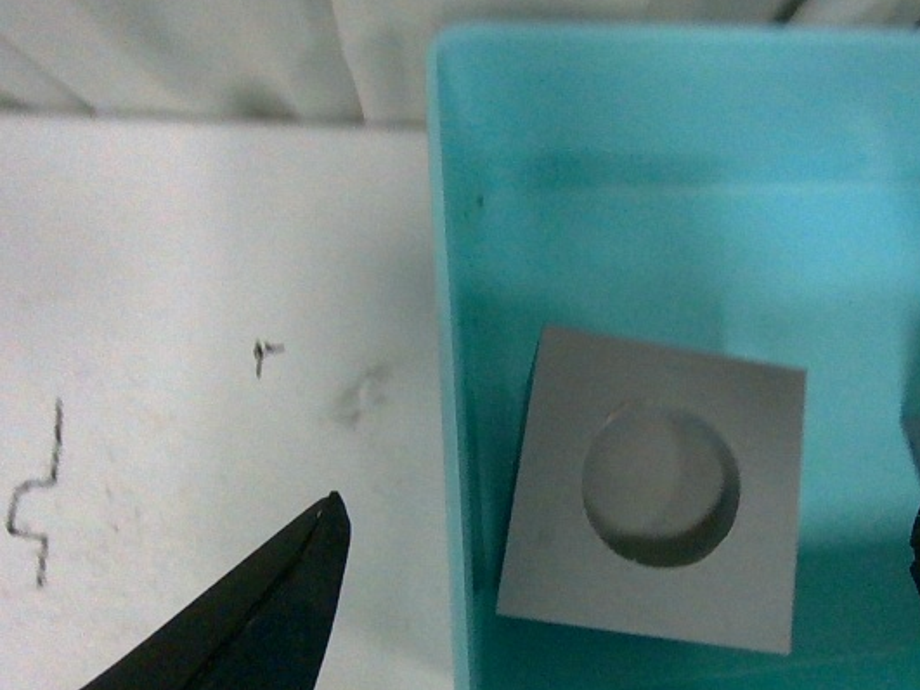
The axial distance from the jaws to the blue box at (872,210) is 25.4 centimeters.
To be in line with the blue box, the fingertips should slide 15.0 centimeters to the right.
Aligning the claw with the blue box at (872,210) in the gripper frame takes 15.0 centimeters to the right and 3.8 centimeters down.
